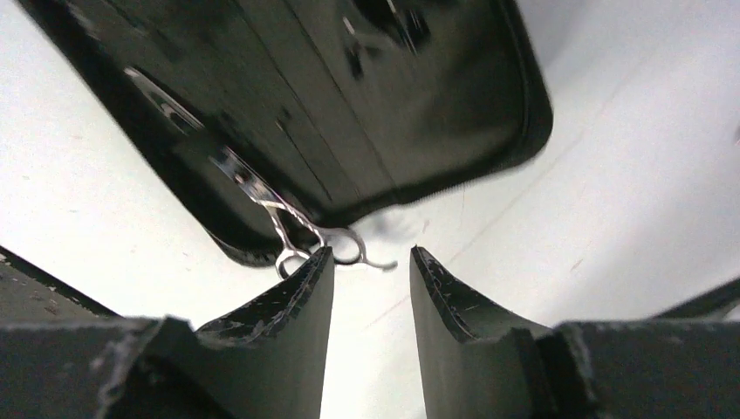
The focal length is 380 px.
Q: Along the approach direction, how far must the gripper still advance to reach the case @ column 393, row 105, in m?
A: ~0.082 meters
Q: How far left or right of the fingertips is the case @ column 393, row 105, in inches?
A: right: 0.4 inches
